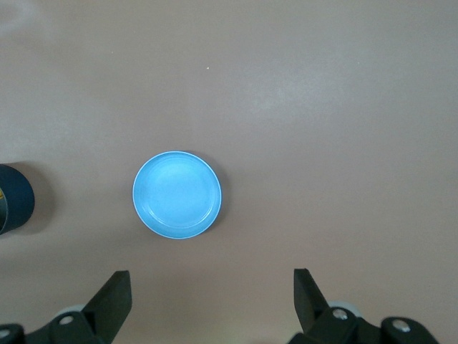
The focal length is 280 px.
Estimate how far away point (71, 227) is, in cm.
65.7
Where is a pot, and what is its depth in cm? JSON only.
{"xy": [13, 208], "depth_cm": 58.6}
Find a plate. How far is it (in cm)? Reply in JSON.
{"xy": [177, 195], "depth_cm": 62.4}
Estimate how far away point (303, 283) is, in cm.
12.9
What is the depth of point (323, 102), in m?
0.586
